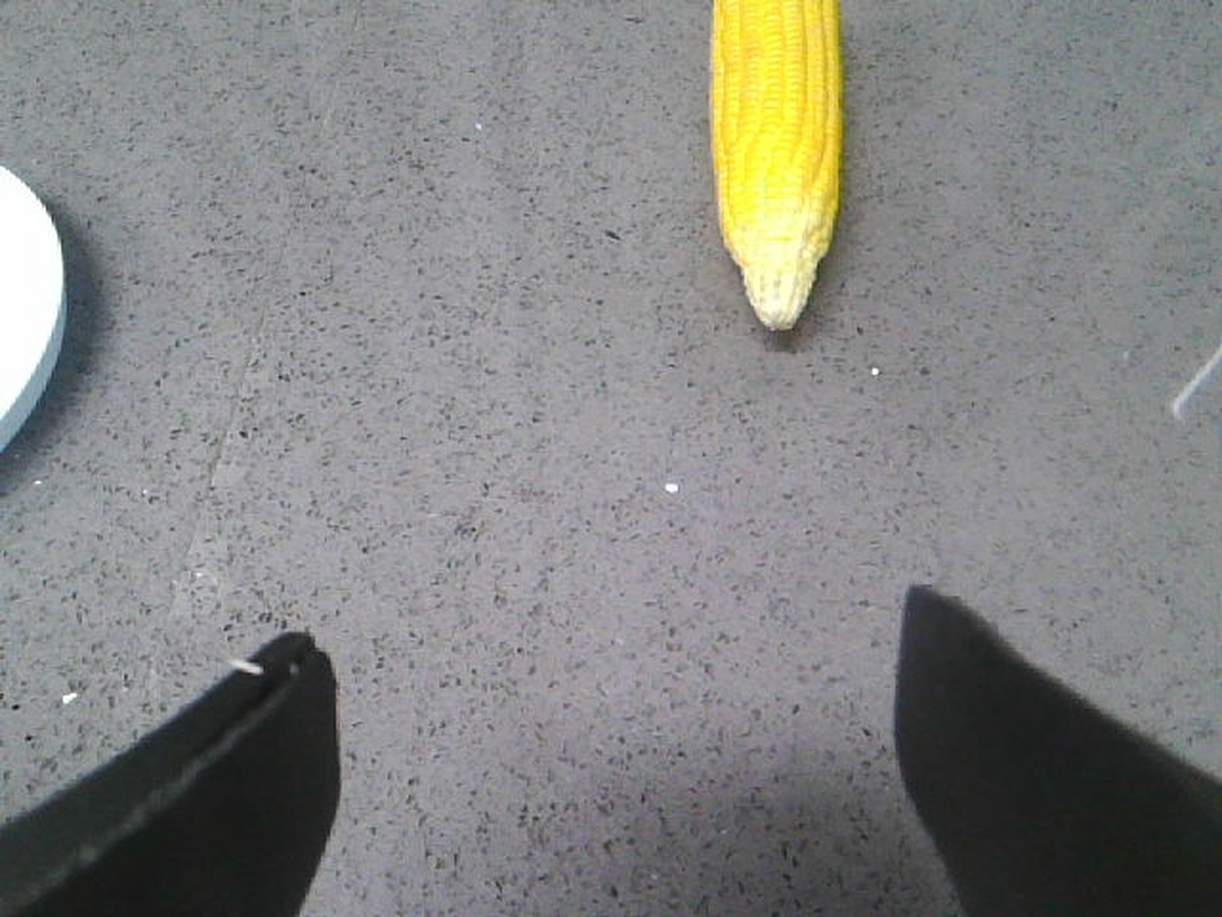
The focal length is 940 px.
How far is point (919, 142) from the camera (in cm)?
39.3
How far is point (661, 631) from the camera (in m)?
0.282
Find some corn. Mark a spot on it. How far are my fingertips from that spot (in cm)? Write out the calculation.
Where the fingertips would meet: at (628, 694), depth ≈ 11.7 cm
Corn: at (774, 96), depth ≈ 33.7 cm
Ahead = object depth - fingertip depth = 33.7 - 11.7 = 22.0 cm
Right of the fingertips ≈ 5.7 cm
Down from the fingertips ≈ -15.3 cm
Total distance = √(ahead² + right² + down²) = √(22.0² + 5.7² + (-15.3)²) = 27.4 cm
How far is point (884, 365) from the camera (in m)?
0.334
